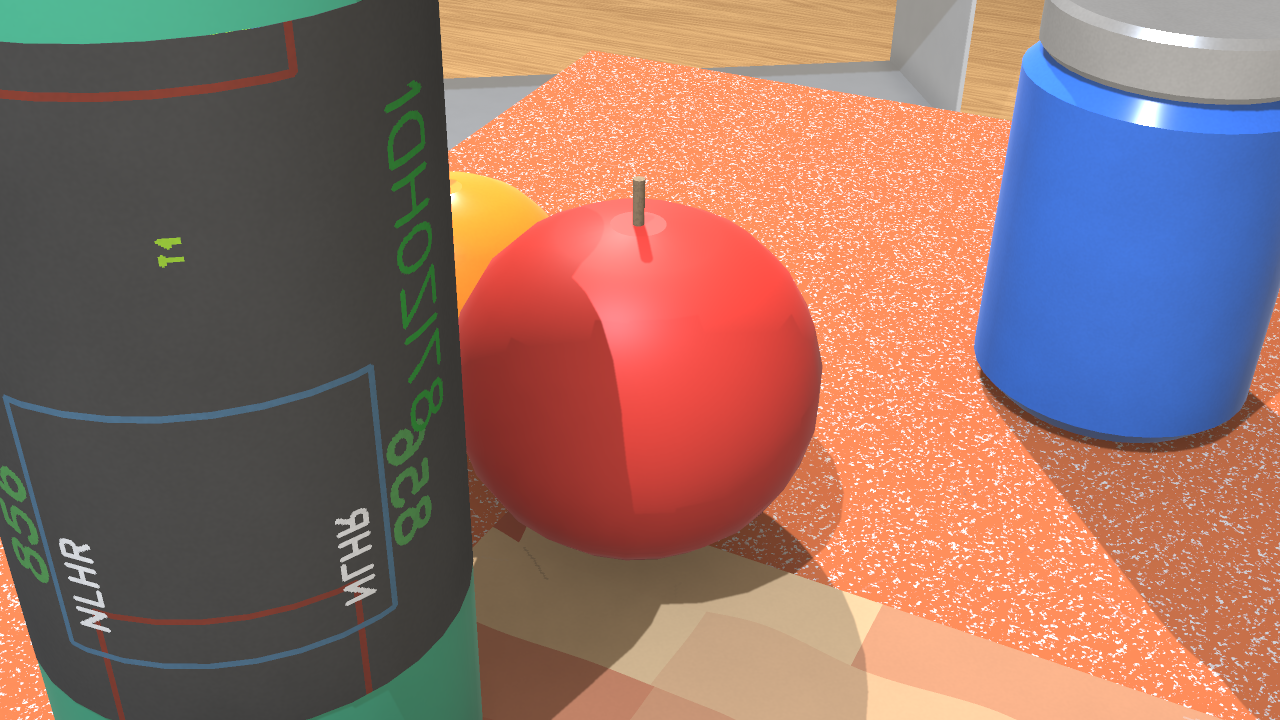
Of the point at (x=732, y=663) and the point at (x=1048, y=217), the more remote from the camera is the point at (x=1048, y=217).
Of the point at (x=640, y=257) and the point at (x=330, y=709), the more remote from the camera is the point at (x=640, y=257).
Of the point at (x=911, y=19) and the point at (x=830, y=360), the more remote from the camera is the point at (x=911, y=19).
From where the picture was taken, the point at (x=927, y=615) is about 299 mm away.
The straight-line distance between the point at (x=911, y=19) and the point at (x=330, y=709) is 1738 mm.
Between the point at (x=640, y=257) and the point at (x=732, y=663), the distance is 86 mm.
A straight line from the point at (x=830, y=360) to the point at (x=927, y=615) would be 105 mm long.
